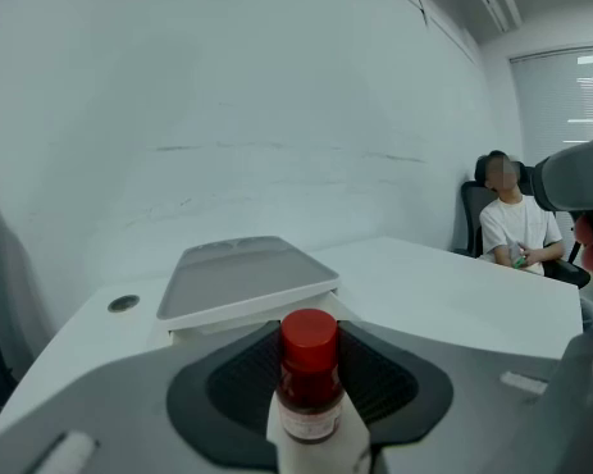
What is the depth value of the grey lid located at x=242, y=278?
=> ~22.7 cm
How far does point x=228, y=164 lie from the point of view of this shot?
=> ~45.6 cm
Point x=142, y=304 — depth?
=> ~31.4 cm
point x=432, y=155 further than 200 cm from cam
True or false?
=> false
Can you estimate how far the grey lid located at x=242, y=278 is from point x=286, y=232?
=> ~33.6 cm
